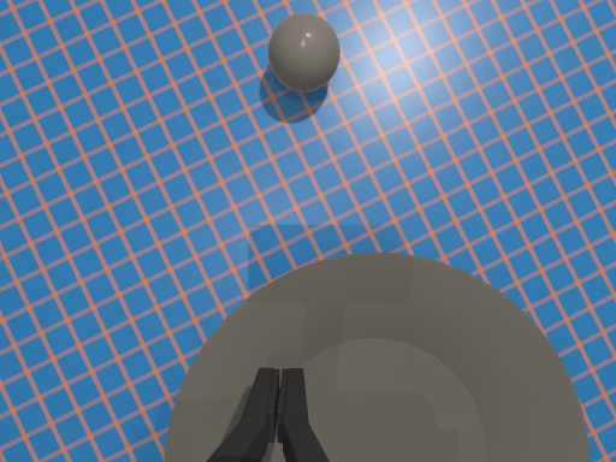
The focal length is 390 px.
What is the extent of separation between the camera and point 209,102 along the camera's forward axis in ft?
0.543

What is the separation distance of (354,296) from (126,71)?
134 millimetres

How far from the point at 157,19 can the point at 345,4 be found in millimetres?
82

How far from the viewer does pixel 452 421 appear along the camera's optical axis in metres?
0.159

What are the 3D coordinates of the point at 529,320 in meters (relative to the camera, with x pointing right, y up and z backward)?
(0.086, -0.035, -0.150)

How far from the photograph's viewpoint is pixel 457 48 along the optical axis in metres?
0.169

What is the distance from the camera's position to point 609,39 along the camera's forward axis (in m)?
0.171

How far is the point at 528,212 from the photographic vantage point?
0.167m

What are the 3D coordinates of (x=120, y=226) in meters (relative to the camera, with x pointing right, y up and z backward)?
(-0.079, 0.002, -0.163)

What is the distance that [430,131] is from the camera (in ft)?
0.549

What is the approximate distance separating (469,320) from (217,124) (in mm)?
131

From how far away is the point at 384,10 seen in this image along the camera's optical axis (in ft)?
0.554

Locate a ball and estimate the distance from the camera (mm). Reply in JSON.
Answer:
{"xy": [303, 52], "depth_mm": 140}

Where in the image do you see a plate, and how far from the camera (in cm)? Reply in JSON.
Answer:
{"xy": [388, 368], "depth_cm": 15.9}

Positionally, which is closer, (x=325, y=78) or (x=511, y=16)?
(x=325, y=78)

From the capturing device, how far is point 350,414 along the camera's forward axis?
6.23 inches

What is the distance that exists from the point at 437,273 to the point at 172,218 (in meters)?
0.110
